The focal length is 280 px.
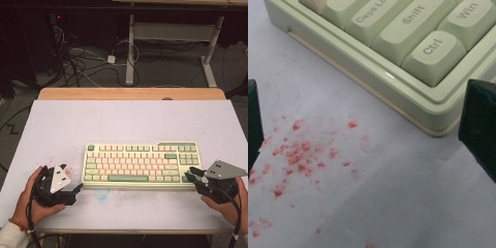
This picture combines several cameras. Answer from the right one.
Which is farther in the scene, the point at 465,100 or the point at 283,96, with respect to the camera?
the point at 283,96

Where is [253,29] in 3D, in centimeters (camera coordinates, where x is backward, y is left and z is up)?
(-19.8, 8.7, 7.0)

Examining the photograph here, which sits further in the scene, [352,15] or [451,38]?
[352,15]

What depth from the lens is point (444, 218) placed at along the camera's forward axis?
4.62 inches

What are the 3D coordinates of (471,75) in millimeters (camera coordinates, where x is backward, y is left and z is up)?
(-120, -41, 20)

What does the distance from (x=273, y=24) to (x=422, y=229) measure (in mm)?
165

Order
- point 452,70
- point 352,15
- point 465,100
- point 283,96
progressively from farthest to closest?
point 283,96, point 352,15, point 452,70, point 465,100

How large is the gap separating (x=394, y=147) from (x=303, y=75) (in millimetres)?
73

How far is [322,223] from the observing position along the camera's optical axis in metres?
0.126

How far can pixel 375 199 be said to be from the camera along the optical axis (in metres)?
0.126

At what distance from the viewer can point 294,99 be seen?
16.1cm

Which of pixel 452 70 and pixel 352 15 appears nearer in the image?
pixel 452 70

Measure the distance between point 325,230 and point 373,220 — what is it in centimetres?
2.2

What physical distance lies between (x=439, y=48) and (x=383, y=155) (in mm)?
54

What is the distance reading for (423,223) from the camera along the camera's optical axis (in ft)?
0.387

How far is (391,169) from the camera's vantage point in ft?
0.429

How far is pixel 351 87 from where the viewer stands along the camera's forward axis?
0.156m

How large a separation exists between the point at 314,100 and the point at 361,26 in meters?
0.050

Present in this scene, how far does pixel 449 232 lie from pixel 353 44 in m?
0.093

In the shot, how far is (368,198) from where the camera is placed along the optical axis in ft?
0.418

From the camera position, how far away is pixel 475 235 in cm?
11.3

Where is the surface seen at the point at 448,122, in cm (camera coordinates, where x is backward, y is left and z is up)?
(-12.4, -3.2, 0.1)

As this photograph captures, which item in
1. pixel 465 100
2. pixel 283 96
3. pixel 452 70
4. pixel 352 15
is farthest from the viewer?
pixel 283 96
